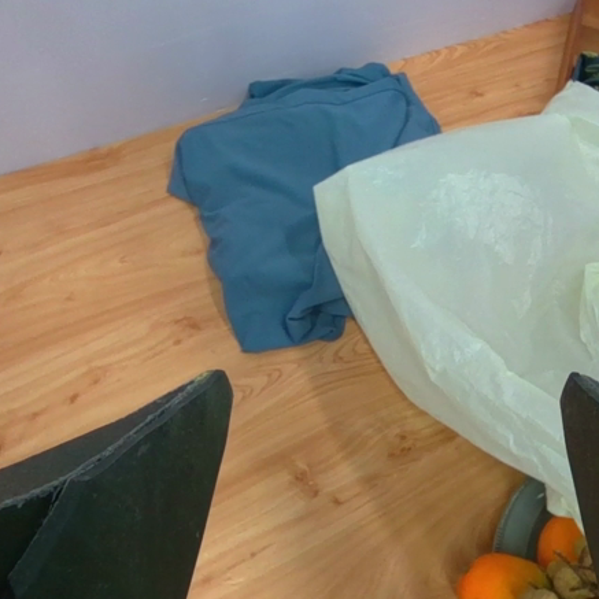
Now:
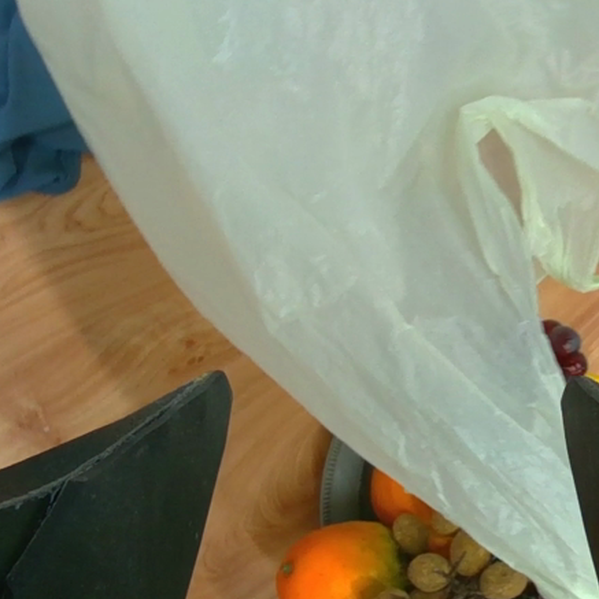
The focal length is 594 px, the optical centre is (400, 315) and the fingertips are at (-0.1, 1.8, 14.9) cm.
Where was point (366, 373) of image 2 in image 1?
[484, 397]
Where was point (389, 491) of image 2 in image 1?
[546, 544]
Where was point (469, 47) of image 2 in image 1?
[588, 231]
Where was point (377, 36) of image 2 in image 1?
[515, 230]
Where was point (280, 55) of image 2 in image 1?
[450, 242]
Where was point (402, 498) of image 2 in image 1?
[555, 546]
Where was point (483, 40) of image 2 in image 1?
out of view
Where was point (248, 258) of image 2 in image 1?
[418, 337]
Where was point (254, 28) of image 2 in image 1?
[434, 229]
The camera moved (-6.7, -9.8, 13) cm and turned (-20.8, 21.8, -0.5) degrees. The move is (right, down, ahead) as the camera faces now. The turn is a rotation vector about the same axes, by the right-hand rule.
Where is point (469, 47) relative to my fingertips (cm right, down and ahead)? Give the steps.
In image 1: (588, 231)
Lens distortion: small
With the camera's turn undone = (588, 231) rotated by (20.8, -21.8, 0.5) degrees = (364, -3)
Shift in x = 364 - 469 = -105 px
Pixels from centre = 364 - 400 = -36 px
Depth = (focal length × move right - pixels from centre × move ahead) / shift = (594 × (-6.7) - (-36) × 13) / (-105) = (-3979.8 - (-468)) / (-105) = -3511.8 / (-105) = 33.4 cm
Right of the camera = (x - centre x) × depth / focal length = (469 - 400) × 33.4 / 594 = 3.9 cm
Down from the camera = (y - centre y) × depth / focal length = (47 - 315) × 33.4 / 594 = -15.1 cm
Offset = (right, down, depth) - fingertips = (3.9, -15.1, 33.4) - (-0.1, 1.8, 14.9) = (4.0, -16.9, 18.5) cm
Between the fingers? no
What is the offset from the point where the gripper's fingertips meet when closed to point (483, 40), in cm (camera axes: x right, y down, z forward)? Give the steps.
In image 1: out of view, so can't triangulate
Depth ≈ 34.1 cm
Right of the camera = (x - centre x) × depth / focal length = (483 - 400) × 34.1 / 594 = 4.8 cm
Down from the camera = (y - centre y) × depth / focal length = (40 - 315) × 34.1 / 594 = -15.8 cm
Offset = (right, down, depth) - fingertips = (4.8, -15.8, 34.1) - (-0.1, 1.8, 14.9) = (4.9, -17.6, 19.2) cm
Between the fingers? no
